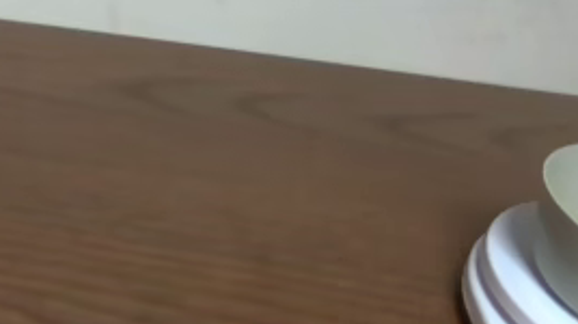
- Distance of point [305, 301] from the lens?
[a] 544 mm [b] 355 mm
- [b]
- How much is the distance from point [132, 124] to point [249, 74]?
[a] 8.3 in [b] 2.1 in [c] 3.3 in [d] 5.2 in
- [d]
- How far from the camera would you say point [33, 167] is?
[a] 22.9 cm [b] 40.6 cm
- [b]
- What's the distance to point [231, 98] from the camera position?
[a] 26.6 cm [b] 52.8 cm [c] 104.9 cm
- [b]
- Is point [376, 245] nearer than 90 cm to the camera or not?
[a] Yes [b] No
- [a]
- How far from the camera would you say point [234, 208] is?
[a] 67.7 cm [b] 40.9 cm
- [b]
